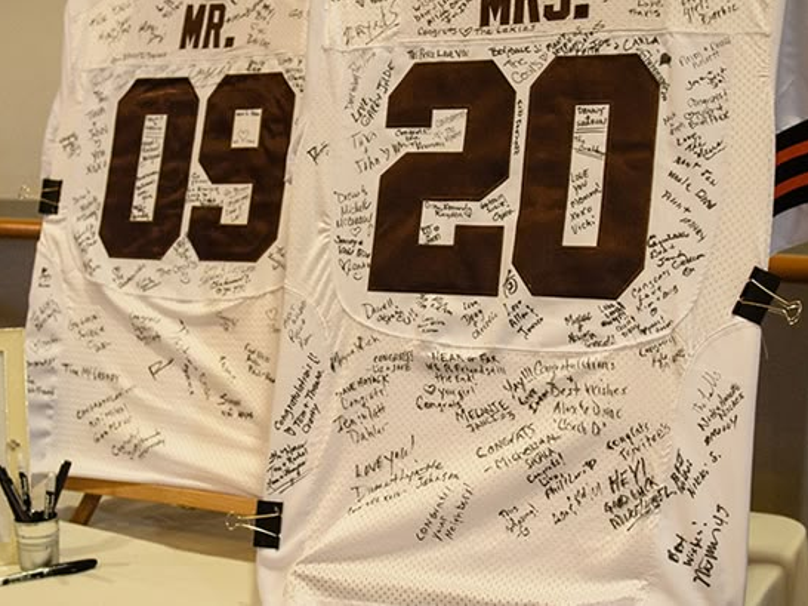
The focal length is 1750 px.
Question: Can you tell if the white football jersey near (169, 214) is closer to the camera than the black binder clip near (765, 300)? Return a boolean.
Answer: False

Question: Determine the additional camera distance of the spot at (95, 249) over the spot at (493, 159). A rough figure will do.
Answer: 0.3m

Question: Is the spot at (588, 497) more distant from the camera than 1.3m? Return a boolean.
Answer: True

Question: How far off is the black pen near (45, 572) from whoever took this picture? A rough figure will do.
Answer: 2.0m

